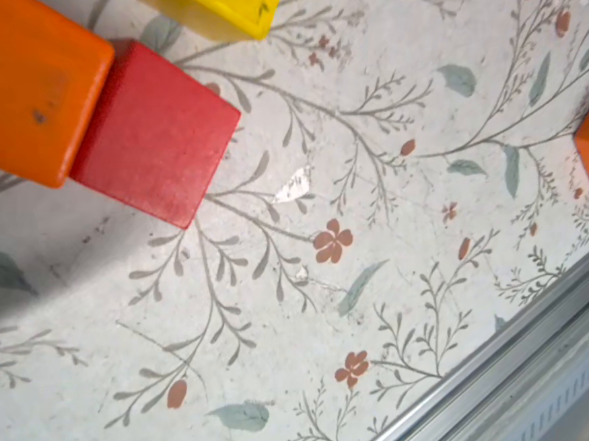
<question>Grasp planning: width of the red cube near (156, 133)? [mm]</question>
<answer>29</answer>
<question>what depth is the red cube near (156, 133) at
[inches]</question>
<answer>4</answer>
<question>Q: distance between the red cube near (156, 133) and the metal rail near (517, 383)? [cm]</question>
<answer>30</answer>
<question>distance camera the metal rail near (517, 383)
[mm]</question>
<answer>298</answer>
